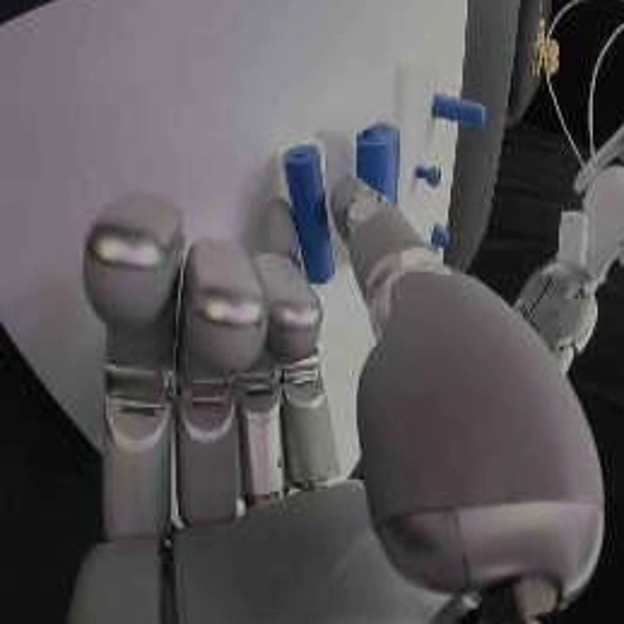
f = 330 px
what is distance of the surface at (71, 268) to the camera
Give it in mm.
About 85 mm.
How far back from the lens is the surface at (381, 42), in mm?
About 163 mm.
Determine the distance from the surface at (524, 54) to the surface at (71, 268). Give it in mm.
About 1537 mm.
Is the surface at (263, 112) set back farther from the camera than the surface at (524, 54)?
No.
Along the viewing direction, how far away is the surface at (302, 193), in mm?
About 129 mm.
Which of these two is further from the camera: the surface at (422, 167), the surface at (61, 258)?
The surface at (422, 167).
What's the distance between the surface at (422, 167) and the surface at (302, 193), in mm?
About 149 mm.
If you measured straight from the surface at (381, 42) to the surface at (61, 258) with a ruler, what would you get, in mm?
About 183 mm.
